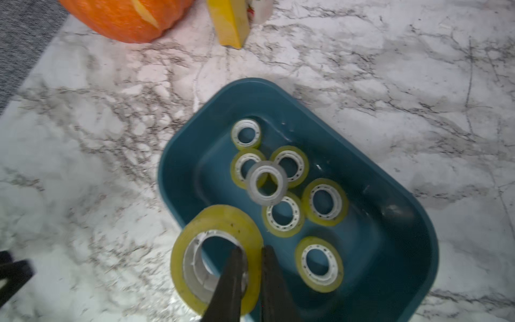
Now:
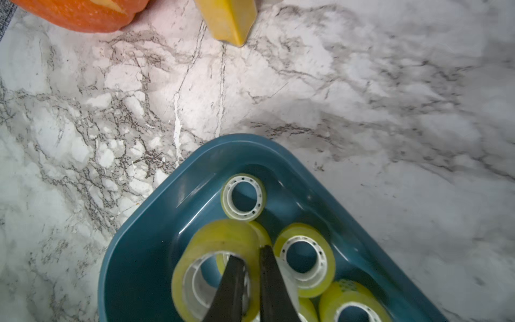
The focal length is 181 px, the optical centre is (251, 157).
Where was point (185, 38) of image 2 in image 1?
[199, 46]
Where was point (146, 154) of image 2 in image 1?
[172, 122]
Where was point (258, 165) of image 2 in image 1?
[257, 117]
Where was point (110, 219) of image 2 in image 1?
[143, 171]
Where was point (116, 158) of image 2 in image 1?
[147, 128]
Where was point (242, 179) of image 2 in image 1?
[245, 122]
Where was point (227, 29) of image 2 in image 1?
[231, 36]
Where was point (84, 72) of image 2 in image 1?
[120, 71]
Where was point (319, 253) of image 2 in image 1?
[299, 162]
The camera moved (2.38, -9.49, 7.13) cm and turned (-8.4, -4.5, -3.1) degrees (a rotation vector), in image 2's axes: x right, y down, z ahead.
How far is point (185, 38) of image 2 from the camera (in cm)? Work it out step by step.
In image 1: (199, 46)
Lens distortion: small, but non-square pixels can throw off triangulation
Depth by eye: about 21.8 cm
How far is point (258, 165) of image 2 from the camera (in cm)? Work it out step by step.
In image 1: (257, 117)
Lens distortion: small
Corrected for the turn = (257, 117) rotated by (8.4, 4.5, 3.1) degrees = (275, 88)
Disparity in y = 88 - 165 = -77 px
Pixels from centre = 88 - 157 = -69 px
Depth = (focal length * move down - pixels from centre * move ahead) / disparity = (181 * (-9.49) - (-69) * 7.13) / (-77) = (-1717.69 - (-491.97)) / (-77) = -1225.72 / (-77) = 15.9 cm
